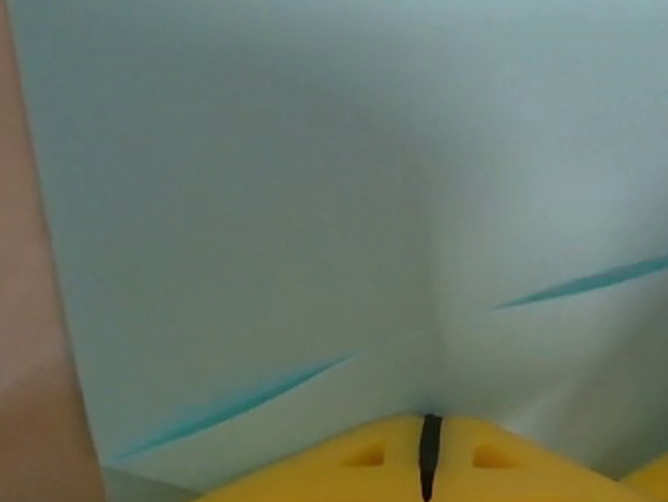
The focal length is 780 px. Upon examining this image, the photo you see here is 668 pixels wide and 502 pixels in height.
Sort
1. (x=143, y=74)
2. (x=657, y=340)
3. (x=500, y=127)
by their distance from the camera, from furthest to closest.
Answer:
(x=657, y=340) > (x=500, y=127) > (x=143, y=74)

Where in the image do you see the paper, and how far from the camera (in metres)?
(433, 48), 0.072 metres

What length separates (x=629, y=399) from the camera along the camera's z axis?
0.371ft

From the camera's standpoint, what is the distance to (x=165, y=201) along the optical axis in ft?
0.216

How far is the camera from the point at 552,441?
0.354 ft

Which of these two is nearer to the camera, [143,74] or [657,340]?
[143,74]

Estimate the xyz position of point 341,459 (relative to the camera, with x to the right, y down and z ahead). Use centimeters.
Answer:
(0.1, 2.1, 8.2)

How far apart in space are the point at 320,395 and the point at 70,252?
31 millimetres

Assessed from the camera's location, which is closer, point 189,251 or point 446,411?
point 189,251

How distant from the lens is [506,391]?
0.325ft

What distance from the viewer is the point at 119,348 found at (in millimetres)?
70

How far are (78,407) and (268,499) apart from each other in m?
0.019

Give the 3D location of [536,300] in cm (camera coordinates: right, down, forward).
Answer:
(2.5, 0.6, 9.5)

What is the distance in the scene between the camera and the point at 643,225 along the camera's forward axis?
3.93 inches

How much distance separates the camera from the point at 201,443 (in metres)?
0.079

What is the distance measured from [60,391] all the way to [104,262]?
0.040 feet

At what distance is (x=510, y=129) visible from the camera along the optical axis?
0.081m
